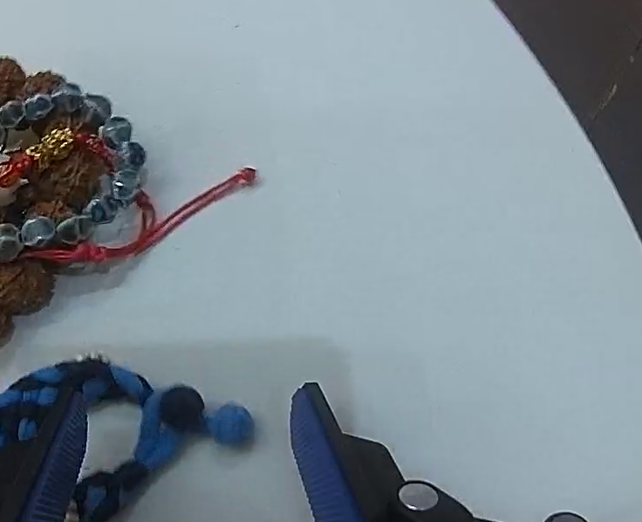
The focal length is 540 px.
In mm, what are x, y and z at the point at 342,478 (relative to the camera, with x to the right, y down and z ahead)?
(5, 36, 84)

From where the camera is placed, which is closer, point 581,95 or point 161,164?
point 161,164

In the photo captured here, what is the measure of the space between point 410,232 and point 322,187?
0.028 m

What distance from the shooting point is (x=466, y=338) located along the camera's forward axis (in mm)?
135

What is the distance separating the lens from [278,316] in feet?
0.449

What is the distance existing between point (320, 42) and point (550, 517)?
159mm

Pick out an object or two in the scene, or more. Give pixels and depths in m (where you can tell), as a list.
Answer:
- white bench [361,95]: 0.167 m
- blue braided bracelet [116,428]
- red cord [187,210]

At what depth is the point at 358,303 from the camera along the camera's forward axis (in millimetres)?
139

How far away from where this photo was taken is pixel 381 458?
0.091m

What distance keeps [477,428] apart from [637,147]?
594 millimetres

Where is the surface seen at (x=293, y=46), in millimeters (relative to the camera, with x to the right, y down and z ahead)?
(-7, -74, 176)

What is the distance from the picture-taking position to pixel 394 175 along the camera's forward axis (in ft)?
0.507

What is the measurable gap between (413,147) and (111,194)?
8.9 centimetres

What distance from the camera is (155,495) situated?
0.117 m

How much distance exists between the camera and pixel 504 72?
0.172 metres

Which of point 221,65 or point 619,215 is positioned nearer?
point 619,215

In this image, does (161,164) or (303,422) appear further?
(161,164)

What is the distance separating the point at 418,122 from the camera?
16.3cm
